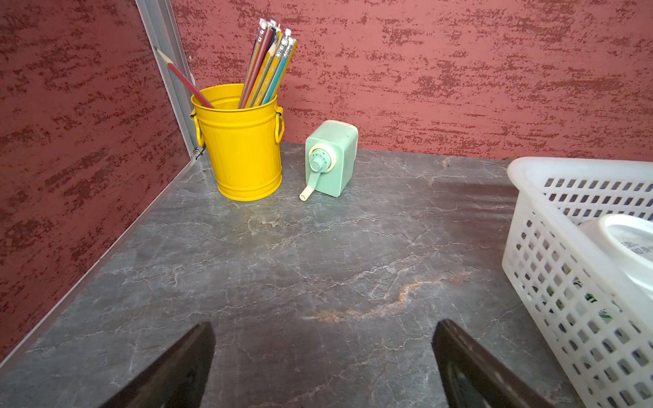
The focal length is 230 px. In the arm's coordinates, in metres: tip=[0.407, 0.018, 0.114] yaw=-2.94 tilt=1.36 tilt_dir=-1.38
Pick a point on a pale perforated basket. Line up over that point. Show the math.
Pale perforated basket: pixel (590, 310)
Going straight down, the gripper lands at: (316, 401)
Offset right in the image ≈ 0.172 m
Offset up in the image ≈ 0.029 m
Image right, in the arm's axes = (cos(yaw), sin(yaw)) = (cos(-2.94), sin(-2.94)) = (-0.980, -0.200)
Image up, in the arm's axes = (-sin(yaw), cos(yaw)) = (0.200, -0.980)
Move = offset right × image right + offset up × image up = 0.172 × (-0.980, -0.200) + 0.029 × (0.200, -0.980) = (-0.163, -0.063) m
Goal = tip + move = (0.407, 0.018) + (-0.163, -0.063) = (0.244, -0.045) m
Distance to move = √((-0.163)² + (-0.063)²) = 0.175 m
Lined up already (within 0.02 m)? 0.175 ≥ 0.02, so no
